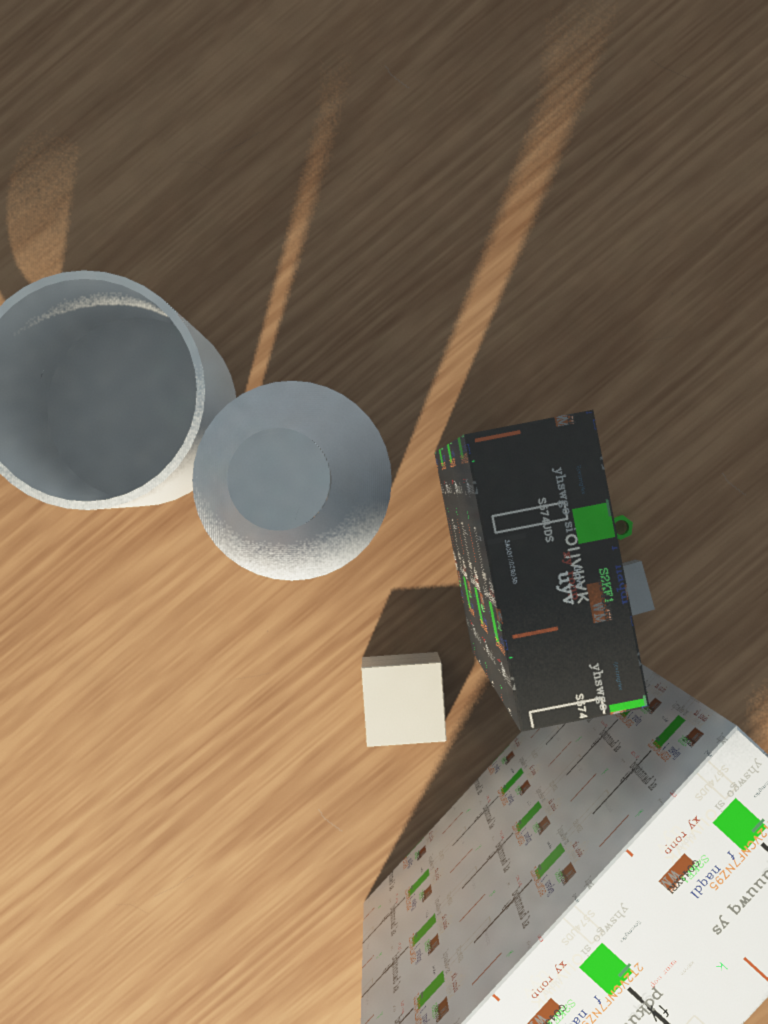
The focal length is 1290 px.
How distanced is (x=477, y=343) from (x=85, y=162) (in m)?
0.192

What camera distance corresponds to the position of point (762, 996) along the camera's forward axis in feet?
1.211

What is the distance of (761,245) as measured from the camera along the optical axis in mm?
575

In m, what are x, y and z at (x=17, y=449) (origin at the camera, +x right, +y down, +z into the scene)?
(-0.143, -0.024, 0.503)

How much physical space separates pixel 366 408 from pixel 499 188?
0.376ft

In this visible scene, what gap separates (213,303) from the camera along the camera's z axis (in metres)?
0.574

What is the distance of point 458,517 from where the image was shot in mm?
489

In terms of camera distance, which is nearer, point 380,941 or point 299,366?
point 380,941

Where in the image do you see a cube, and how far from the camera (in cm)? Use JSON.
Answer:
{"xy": [403, 699], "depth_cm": 54.4}

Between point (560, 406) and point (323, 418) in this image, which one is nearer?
point (323, 418)

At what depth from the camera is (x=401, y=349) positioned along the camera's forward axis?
1.887 ft

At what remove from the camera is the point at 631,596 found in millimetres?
565

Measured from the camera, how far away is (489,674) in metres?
0.485

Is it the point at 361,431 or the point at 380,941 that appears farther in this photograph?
the point at 380,941

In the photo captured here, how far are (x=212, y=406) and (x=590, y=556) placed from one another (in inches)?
6.84

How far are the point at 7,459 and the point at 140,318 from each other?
0.118 meters

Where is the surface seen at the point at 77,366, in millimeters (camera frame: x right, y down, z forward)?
(-136, -64, 570)

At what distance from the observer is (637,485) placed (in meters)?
0.577

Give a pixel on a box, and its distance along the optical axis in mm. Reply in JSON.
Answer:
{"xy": [542, 570], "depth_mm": 385}
